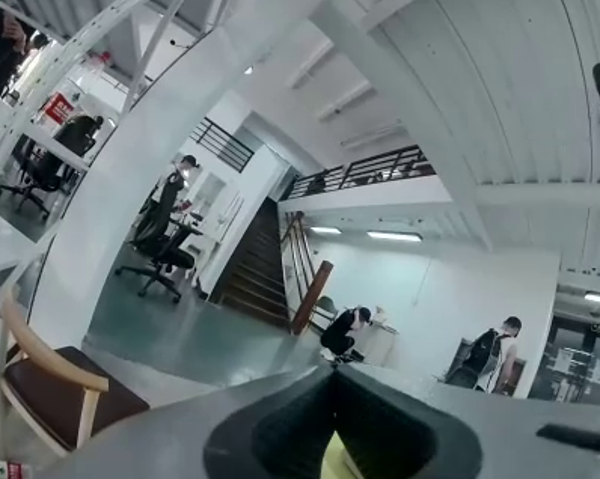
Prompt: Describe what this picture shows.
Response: A tilted wide-angle view of an indoor workspace with white walls, a staircase, office chairs and a few people, with dark gripper parts at the bottom edge.

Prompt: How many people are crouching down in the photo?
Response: There is one person crouching down.

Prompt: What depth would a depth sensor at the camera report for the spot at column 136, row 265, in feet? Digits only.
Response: 7.9

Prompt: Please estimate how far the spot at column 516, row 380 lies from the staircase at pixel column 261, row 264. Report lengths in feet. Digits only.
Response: 14.0

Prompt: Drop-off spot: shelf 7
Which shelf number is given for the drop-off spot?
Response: Shelf 7

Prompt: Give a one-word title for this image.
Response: Workspace

